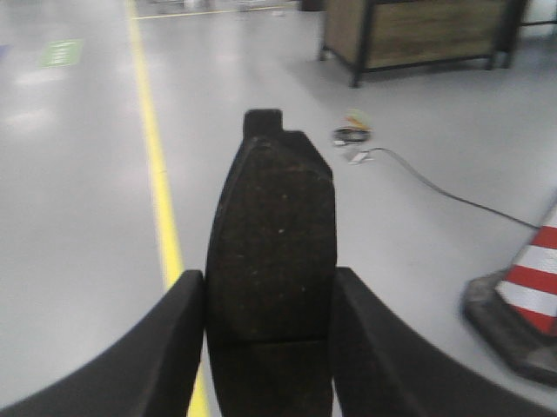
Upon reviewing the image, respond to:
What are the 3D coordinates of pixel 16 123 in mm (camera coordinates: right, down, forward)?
(-1408, -373, 2421)

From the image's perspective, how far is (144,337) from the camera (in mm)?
86

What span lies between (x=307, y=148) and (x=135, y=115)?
253.1 centimetres

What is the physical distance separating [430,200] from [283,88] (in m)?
1.457

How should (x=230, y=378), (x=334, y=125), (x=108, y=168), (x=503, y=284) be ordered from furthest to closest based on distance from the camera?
(x=334, y=125) > (x=108, y=168) > (x=503, y=284) > (x=230, y=378)

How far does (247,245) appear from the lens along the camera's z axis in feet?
0.382

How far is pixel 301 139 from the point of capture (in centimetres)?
13.0

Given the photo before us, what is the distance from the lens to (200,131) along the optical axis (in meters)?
2.350

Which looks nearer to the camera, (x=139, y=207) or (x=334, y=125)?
(x=139, y=207)

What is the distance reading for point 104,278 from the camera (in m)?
1.436

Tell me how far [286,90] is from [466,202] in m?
1.477

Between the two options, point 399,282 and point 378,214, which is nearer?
point 399,282

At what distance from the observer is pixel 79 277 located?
1442 millimetres

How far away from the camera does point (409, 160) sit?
80.71 inches

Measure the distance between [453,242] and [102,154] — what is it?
164.2 cm

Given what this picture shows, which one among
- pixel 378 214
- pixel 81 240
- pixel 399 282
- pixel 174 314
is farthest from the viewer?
pixel 378 214

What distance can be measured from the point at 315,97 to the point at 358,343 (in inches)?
107.68

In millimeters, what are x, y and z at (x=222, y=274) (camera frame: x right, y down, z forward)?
(-12, 23, 116)

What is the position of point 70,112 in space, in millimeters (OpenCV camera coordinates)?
(-1161, -459, 2542)

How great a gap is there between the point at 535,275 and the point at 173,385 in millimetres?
1437

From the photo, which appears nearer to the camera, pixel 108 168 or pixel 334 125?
pixel 108 168

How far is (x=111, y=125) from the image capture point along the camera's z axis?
2.412m

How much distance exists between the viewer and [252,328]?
0.121 m
